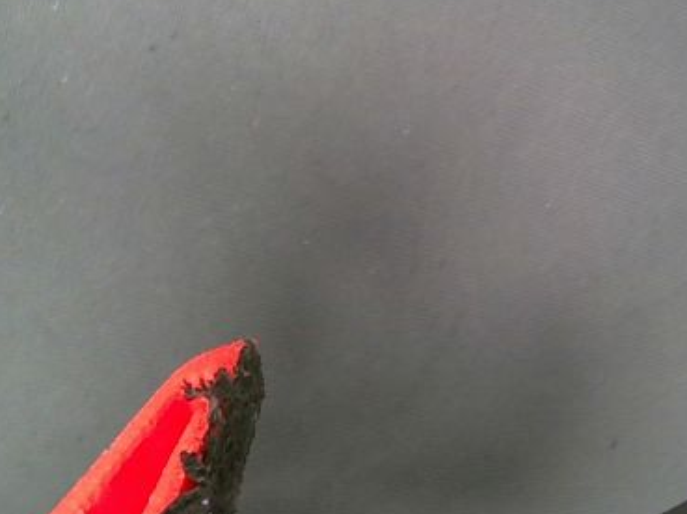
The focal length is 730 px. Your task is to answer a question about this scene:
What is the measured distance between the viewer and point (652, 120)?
0.555 ft

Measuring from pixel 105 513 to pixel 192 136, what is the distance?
0.10 metres

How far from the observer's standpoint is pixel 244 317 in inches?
6.54

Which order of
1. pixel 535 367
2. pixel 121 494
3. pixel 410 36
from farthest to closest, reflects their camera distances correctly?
pixel 535 367 → pixel 410 36 → pixel 121 494

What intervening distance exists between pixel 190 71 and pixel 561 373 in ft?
0.37

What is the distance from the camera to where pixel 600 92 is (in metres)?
0.17

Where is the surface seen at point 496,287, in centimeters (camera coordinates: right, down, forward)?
(3.7, 0.7, 17.3)

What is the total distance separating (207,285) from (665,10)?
4.93 inches

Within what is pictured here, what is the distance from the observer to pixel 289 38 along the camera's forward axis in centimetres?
15.3

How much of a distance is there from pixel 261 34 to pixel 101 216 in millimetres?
50

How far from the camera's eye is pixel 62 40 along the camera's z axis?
0.486 ft

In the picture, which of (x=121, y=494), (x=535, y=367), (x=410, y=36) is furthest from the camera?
(x=535, y=367)

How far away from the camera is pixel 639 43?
164 mm

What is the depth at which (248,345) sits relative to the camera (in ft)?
0.33

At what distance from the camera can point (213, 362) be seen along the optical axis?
0.09 m

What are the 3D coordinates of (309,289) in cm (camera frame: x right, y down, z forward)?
(-0.7, 0.7, 16.7)

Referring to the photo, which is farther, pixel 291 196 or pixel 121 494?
pixel 291 196

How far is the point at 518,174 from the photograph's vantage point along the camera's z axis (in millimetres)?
168

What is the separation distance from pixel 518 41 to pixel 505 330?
69 millimetres

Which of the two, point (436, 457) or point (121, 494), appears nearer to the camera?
point (121, 494)

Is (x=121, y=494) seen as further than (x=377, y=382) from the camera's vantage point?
No

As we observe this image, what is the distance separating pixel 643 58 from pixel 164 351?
0.426 feet

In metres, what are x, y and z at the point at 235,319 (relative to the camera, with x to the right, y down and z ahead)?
(-0.023, 0.013, 0.166)
